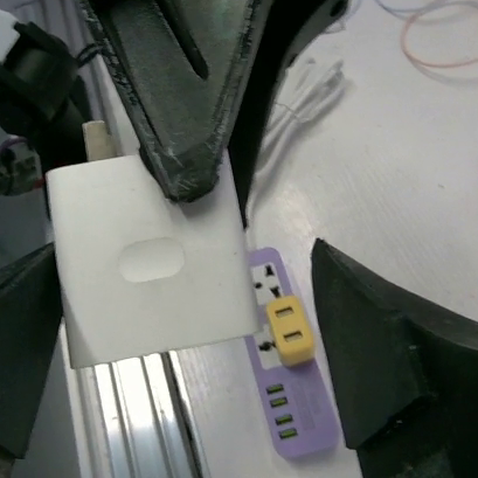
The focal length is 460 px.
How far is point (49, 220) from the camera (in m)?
0.491
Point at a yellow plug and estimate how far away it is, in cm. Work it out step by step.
Position in the image: (288, 323)
Endpoints: (280, 299), (302, 363)
Size in the image = sqrt((302 - 280)**2 + (363 - 299)**2) = 68 px
True size ~ 4.7 cm
Distance = focal length * true size / size in the image = 460 * 4.7 / 68 = 31.8 cm
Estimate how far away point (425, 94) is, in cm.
47.8
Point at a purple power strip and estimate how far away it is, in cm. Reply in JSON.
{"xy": [296, 401], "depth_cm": 33.8}
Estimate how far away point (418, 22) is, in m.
0.526
